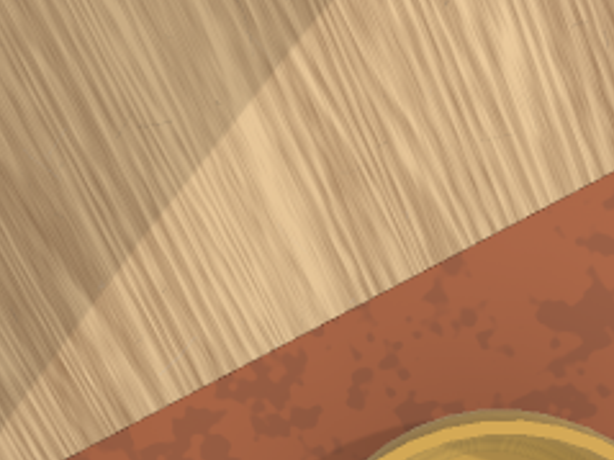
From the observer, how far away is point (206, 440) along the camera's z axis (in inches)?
9.14

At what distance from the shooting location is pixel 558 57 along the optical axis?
20.8cm

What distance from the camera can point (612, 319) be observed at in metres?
0.216

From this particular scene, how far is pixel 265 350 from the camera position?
0.746ft

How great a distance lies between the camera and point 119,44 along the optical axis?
0.715 feet

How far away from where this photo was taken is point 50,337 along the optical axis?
0.233 meters
